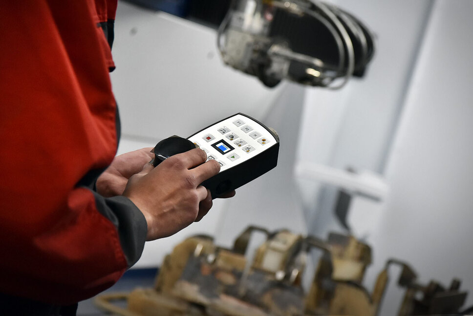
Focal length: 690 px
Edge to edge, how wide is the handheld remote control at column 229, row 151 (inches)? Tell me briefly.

Around 3.9 inches across.

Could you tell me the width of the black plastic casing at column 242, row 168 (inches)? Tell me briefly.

3.5 inches wide.

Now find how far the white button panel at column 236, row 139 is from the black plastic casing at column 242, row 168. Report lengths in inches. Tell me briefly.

I'd say 2.2 inches.

